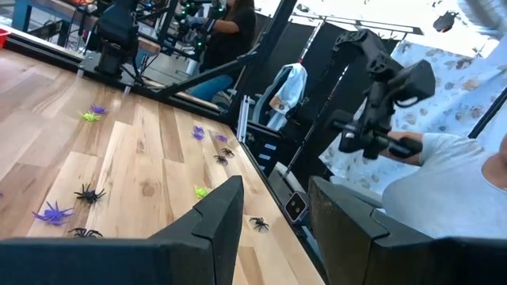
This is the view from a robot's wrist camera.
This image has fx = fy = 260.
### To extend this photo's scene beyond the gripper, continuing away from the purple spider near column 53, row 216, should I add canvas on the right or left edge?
Right

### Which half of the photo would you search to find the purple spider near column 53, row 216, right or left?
Left

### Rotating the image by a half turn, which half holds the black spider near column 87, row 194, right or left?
Right

